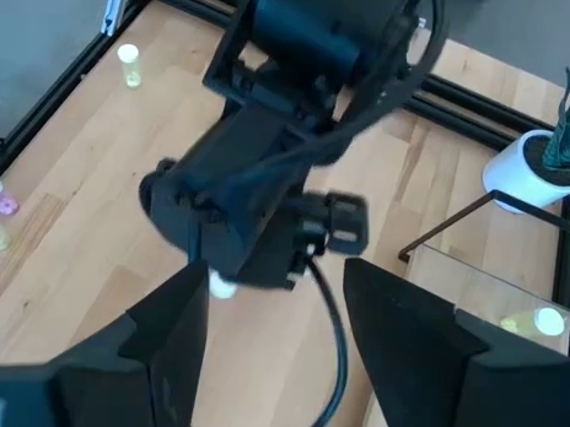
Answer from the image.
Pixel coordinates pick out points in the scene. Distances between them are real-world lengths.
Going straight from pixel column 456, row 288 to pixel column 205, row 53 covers 487 mm.
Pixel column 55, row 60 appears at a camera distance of 1439 mm.
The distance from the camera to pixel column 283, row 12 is 186 mm.
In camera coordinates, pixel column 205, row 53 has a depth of 611 mm.
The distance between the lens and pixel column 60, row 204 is 470 mm.
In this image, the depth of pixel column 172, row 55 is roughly 597 mm.
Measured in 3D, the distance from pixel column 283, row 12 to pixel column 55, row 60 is 1615 mm.
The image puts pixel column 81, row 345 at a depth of 59 mm.
